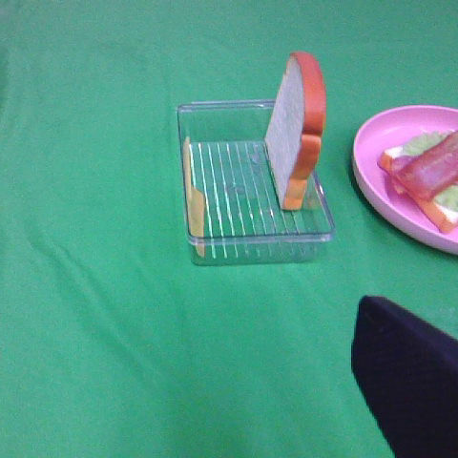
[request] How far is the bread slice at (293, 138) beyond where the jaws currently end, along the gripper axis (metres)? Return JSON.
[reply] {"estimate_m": 0.34}
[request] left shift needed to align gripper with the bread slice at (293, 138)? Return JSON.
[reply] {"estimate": false}
